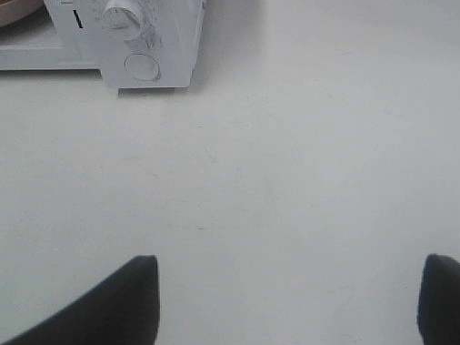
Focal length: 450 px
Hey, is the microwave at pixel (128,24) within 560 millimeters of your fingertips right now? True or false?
true
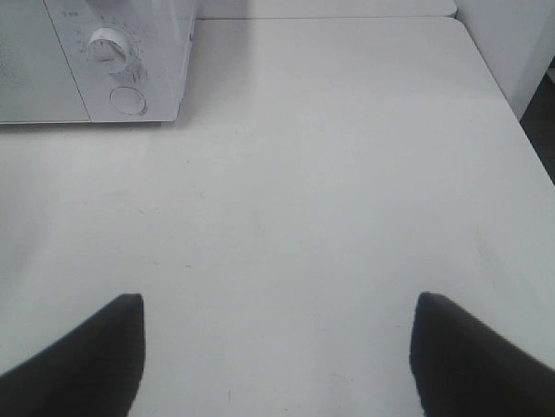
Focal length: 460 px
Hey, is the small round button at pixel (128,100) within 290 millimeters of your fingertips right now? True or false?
false
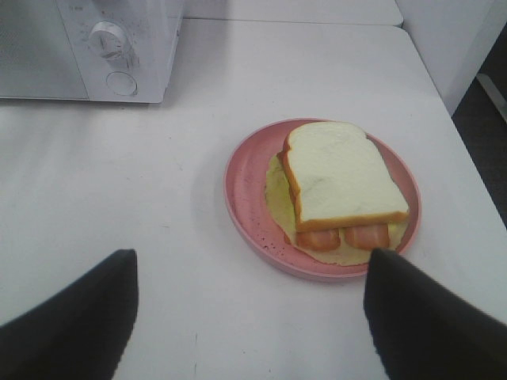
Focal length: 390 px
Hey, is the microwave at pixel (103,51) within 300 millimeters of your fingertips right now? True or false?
false
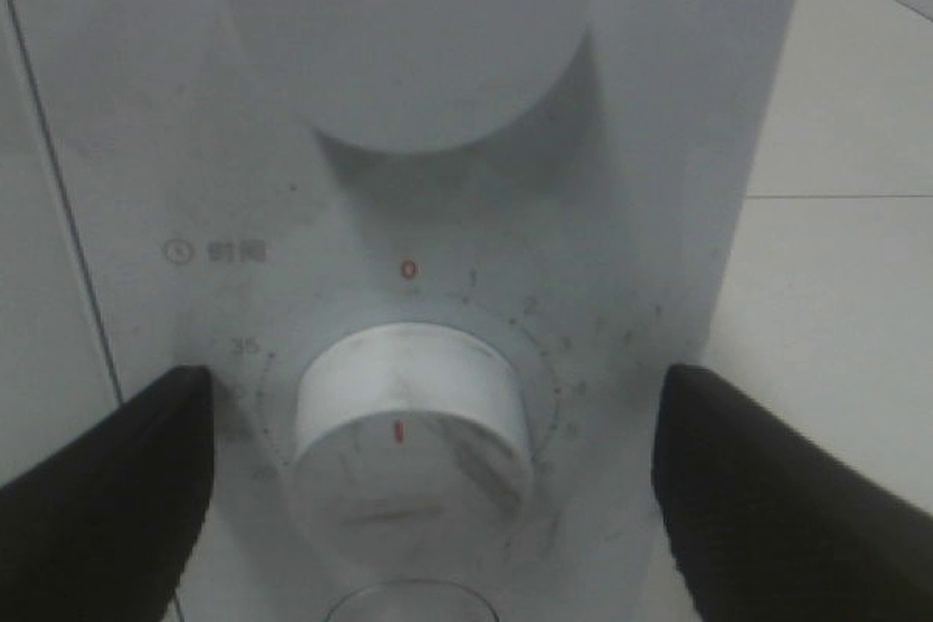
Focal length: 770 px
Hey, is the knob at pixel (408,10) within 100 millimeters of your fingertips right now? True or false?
true
